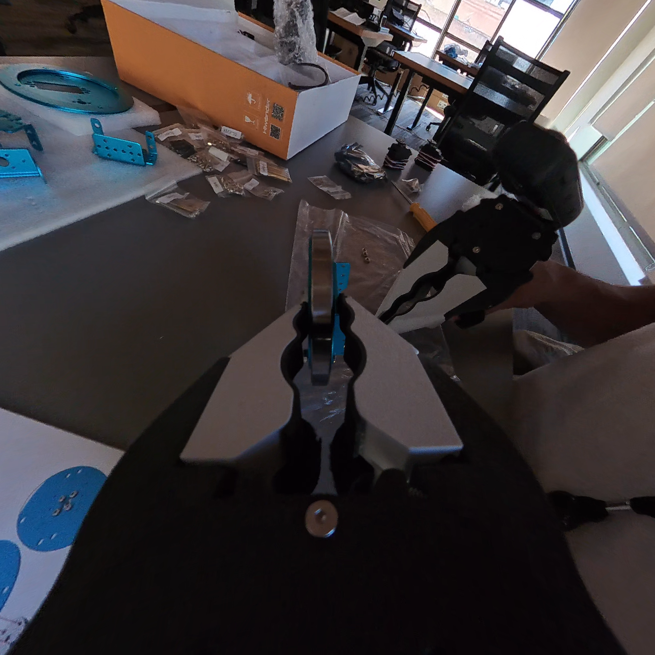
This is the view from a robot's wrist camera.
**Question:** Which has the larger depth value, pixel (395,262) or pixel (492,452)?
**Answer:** pixel (395,262)

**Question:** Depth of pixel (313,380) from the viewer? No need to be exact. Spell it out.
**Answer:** six inches

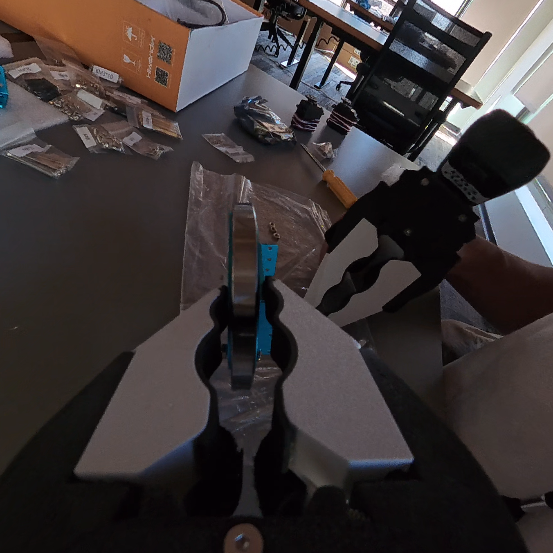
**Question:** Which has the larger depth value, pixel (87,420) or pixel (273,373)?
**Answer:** pixel (273,373)

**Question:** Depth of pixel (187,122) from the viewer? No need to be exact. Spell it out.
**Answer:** seventeen inches

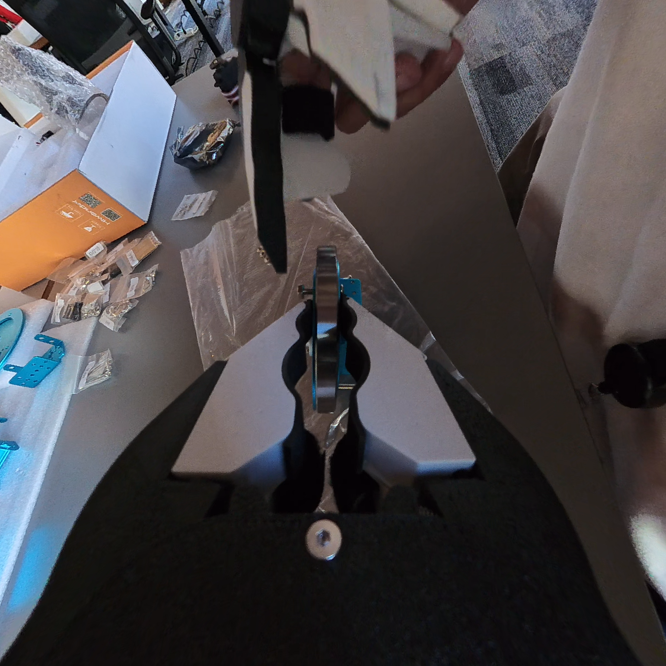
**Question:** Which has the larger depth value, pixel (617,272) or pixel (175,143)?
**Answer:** pixel (175,143)

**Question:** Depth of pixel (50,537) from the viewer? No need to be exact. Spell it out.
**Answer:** ten inches

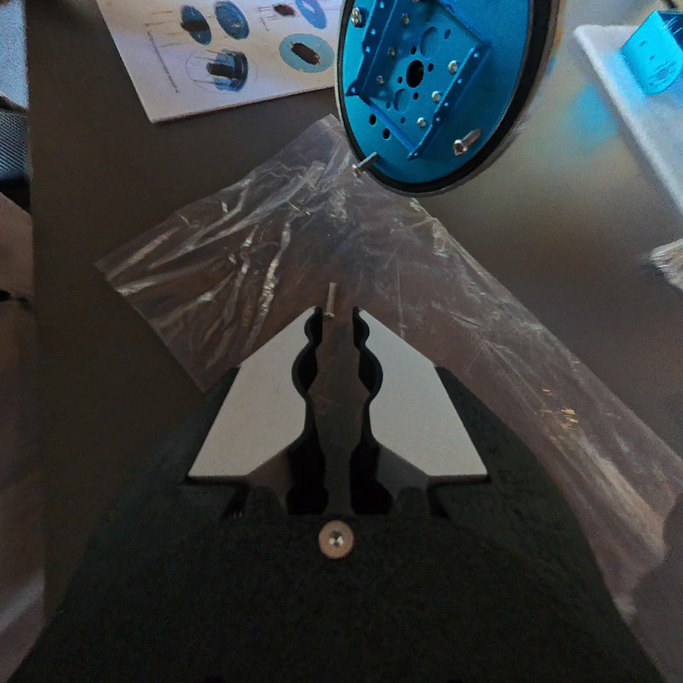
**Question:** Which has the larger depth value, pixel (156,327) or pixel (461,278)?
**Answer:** pixel (461,278)

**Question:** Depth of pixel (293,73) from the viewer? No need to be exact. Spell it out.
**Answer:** eight inches

